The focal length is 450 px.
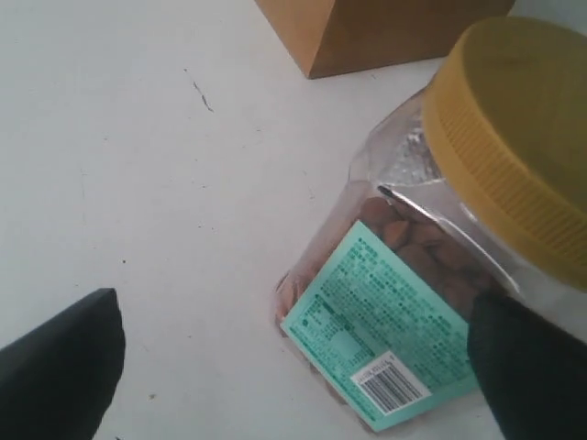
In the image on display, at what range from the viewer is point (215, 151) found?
0.933 feet

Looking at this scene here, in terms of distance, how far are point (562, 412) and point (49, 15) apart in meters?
0.357

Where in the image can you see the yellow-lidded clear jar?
(514,137)

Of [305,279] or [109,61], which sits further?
[109,61]

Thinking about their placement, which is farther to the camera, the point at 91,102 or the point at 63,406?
the point at 91,102

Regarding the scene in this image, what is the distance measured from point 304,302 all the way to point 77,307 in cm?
9.6

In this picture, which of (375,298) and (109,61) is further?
(109,61)

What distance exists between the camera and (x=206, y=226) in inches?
9.93

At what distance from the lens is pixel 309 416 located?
0.211 metres

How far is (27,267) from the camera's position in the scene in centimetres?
21.5

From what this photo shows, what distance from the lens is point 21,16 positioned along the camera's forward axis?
12.06 inches

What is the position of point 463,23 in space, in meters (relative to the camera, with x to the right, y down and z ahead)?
(0.134, -0.138, 0.358)

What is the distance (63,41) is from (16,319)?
190mm

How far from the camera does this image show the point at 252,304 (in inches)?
9.20

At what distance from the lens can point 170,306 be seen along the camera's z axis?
222mm

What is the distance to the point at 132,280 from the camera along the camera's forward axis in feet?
0.738

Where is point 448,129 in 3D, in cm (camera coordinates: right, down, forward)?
(3.9, -1.7, 11.2)

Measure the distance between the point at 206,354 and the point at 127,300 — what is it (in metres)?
0.046
